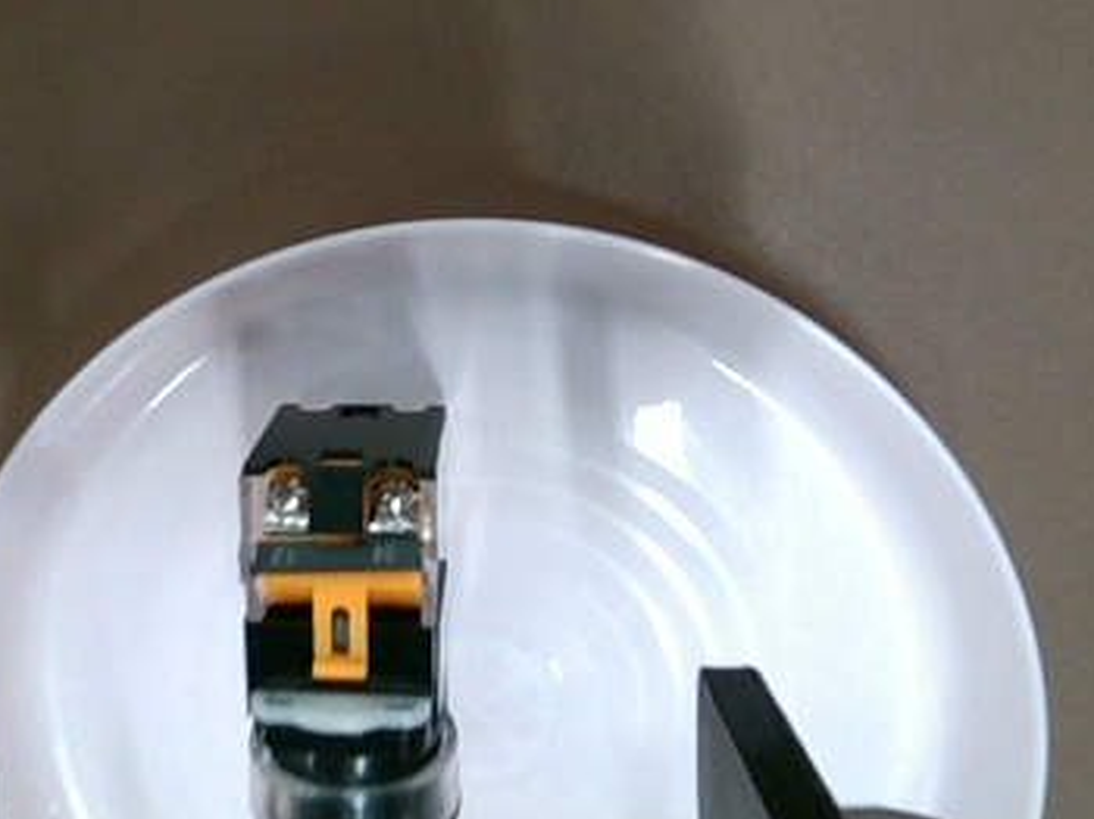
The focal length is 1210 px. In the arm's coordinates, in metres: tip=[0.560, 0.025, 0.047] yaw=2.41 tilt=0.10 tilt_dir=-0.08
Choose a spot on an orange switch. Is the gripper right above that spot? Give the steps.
Orange switch: pixel (348, 633)
Where the gripper would land: (354, 637)
Gap right in the picture ≈ -0.001 m
Gap up in the picture ≈ 0.001 m
Picture right, in the arm's axes = (cos(yaw), sin(yaw)) = (cos(2.41), sin(2.41)) = (-0.744, 0.668)
Picture up, in the arm's axes = (-sin(yaw), cos(yaw)) = (-0.668, -0.744)
Move = gap right · picture right + gap up · picture up = -0.001 · (-0.744, 0.668) + 0.001 · (-0.668, -0.744) = (0.000, -0.001) m
New position = tip + move = (0.560, 0.025) + (0.000, -0.001) = (0.560, 0.024) m
Length of the move = √(0.000² + (-0.001)²) = 0.001 m
Lined up (within 0.02 m)? 0.001 < 0.02, so yes
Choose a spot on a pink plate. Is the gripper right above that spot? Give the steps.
Pink plate: pixel (754, 470)
Where the gripper would land: (354, 637)
Gap right in the picture ≈ 0.064 m
Gap up in the picture ≈ 0.016 m
Picture right, in the arm's axes = (cos(yaw), sin(yaw)) = (cos(2.41), sin(2.41)) = (-0.744, 0.668)
Picture up, in the arm's axes = (-sin(yaw), cos(yaw)) = (-0.668, -0.744)
Move = gap right · picture right + gap up · picture up = 0.064 · (-0.744, 0.668) + 0.016 · (-0.668, -0.744) = (-0.058, 0.031) m
New position = tip + move = (0.560, 0.025) + (-0.058, 0.031) = (0.502, 0.056) m
Length of the move = √((-0.058)² + 0.031²) = 0.066 m
Lined up (within 0.02 m)? 0.066 ≥ 0.02, so no
